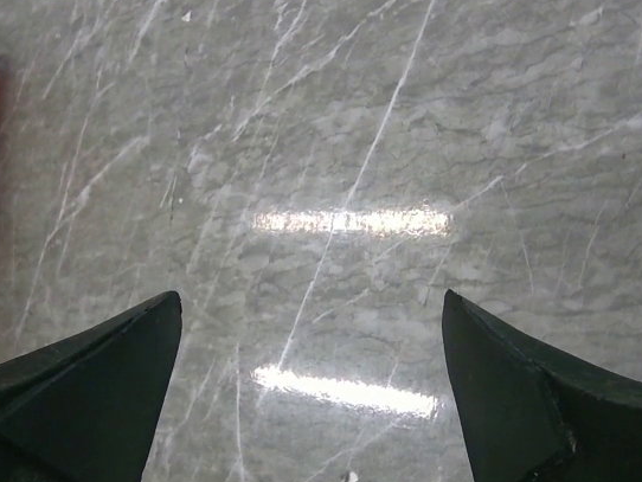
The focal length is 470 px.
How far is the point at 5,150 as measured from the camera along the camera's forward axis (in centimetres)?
50.5

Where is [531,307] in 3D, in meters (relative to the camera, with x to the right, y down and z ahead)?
(0.117, 0.037, 0.257)

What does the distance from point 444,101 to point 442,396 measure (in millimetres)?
180

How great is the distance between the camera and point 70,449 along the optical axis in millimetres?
86

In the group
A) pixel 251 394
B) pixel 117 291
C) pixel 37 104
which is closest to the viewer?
pixel 251 394

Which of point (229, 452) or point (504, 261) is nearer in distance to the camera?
point (504, 261)

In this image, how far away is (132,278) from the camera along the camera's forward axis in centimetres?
39.9

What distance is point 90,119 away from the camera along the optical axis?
44.4cm

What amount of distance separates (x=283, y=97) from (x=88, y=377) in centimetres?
28.6

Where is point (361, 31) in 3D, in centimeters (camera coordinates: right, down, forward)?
(2.8, -14.5, 32.1)

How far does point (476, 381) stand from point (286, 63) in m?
0.295

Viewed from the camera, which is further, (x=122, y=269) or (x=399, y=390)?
(x=122, y=269)

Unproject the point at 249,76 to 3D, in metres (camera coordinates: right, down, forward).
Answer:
(-0.055, -0.127, 0.362)

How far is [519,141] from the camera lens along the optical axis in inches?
10.56

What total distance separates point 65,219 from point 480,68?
38.9 cm

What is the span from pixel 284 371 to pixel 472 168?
183 millimetres

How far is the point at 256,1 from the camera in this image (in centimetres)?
36.6

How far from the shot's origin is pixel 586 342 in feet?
0.797

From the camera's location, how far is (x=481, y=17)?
0.285m

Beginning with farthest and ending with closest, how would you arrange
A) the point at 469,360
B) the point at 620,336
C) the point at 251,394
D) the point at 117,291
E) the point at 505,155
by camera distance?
the point at 117,291 → the point at 251,394 → the point at 505,155 → the point at 620,336 → the point at 469,360

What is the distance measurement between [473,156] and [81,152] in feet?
1.190

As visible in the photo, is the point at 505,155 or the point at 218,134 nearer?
the point at 505,155

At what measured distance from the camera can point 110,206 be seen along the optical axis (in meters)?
0.420
